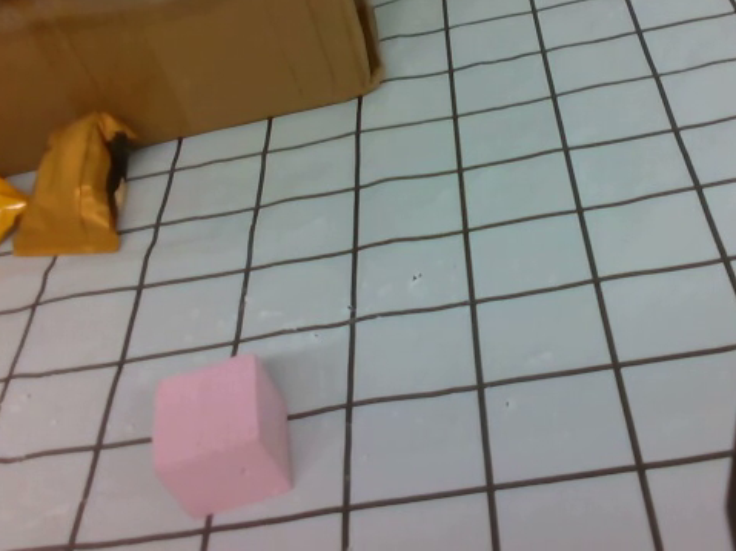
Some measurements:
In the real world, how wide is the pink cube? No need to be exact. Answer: Maybe 5 centimeters.
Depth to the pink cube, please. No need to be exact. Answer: The depth is 32 centimeters.
